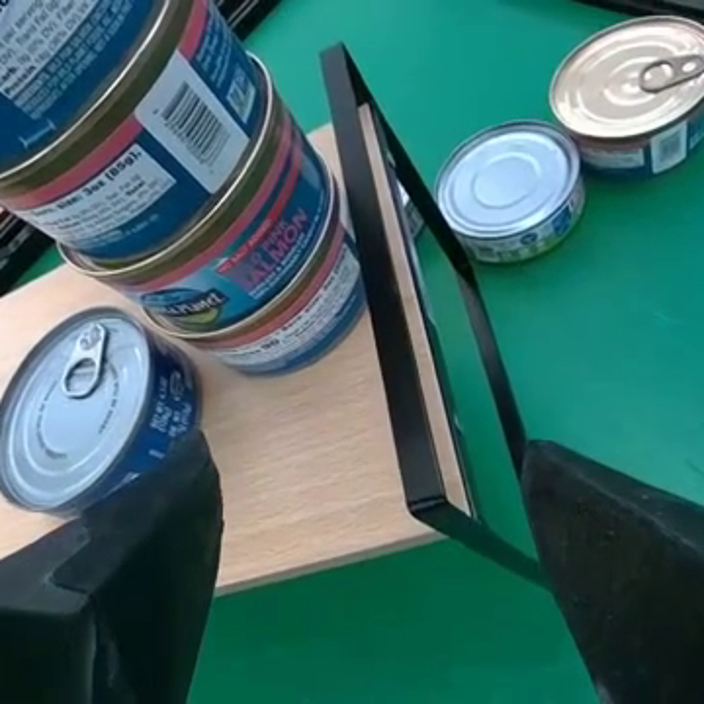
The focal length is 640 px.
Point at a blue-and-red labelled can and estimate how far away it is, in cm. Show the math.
Pixel: (206, 282)
Endpoints: (131, 298), (327, 173)
Span in the image = √((327 - 131)² + (298 - 173)²) = 232 px
Physical span ≈ 7.4 cm
Distance from the camera = focal length · physical span / span in the image = 640 · 7.4 / 232 = 20.4 cm
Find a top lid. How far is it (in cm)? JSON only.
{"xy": [511, 173], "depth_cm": 38.1}
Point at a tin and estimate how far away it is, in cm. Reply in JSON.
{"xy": [636, 77], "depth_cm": 35.6}
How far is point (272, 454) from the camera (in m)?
0.231
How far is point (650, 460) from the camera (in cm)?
30.8
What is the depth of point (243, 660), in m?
0.363
